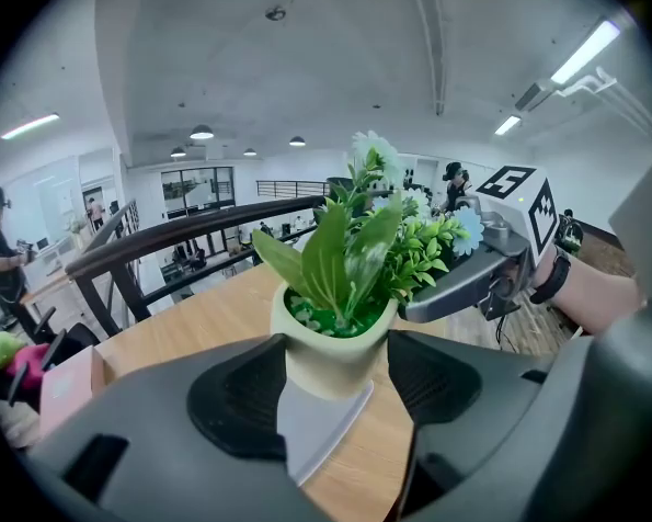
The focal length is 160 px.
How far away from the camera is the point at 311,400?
0.932ft

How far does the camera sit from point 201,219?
1.845ft

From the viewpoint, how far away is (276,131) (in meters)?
5.439

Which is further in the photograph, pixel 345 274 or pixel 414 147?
pixel 414 147

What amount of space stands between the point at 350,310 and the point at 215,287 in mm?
686

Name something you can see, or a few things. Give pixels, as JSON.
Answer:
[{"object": "pot", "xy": [334, 354]}, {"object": "tray", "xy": [316, 429]}]

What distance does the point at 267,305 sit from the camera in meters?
0.544

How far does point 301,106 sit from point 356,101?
1706 millimetres

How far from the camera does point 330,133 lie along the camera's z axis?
4.966 metres

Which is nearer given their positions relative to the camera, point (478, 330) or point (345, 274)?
point (345, 274)

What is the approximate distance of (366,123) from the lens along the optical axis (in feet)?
14.218

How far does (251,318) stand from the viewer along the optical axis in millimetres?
486

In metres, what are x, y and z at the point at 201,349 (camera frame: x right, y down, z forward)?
(-0.340, 0.241, 0.365)

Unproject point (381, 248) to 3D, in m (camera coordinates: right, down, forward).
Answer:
(0.032, -0.007, 0.093)

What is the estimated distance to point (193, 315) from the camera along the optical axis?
0.464 meters

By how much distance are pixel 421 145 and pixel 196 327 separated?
6.254 m

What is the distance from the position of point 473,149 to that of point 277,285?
607.6cm

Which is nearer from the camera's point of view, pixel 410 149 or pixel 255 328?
pixel 255 328
